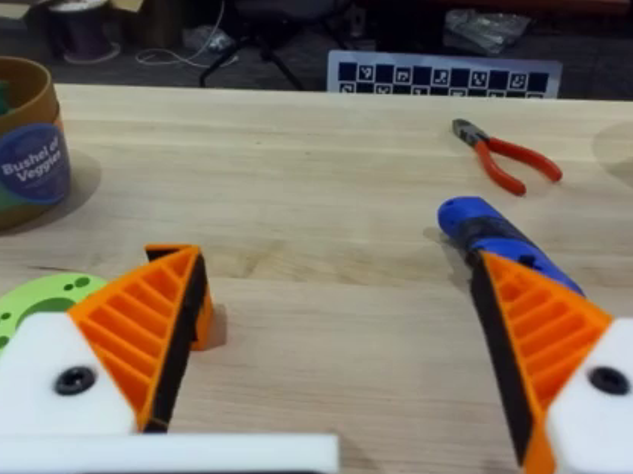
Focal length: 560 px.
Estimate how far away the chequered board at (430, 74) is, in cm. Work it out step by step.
Physical span ≈ 63.5 cm
Endpoints: (327, 71), (558, 79)
Apparent span = √((558 − 327)² + (79 − 71)²) = 231 px
Distance from the camera = focal length × physical span / apparent span = 560 × 63.5 / 231 = 153.9 cm
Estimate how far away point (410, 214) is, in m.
0.47
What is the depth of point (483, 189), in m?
0.50
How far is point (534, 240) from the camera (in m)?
0.44
